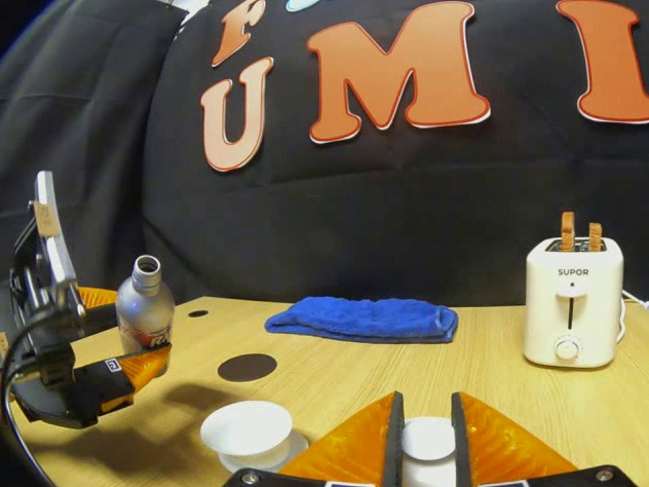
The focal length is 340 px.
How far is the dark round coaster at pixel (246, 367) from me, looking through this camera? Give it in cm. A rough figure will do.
Around 48 cm.
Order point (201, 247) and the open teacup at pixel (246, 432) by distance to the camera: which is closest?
That would be the open teacup at pixel (246, 432).
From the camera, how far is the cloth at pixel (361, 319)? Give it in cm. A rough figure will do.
I'd say 57 cm.
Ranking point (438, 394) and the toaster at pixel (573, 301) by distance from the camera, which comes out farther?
Looks like point (438, 394).
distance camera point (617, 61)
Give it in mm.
The depth is 292 mm.
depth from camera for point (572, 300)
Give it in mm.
279 mm or so.
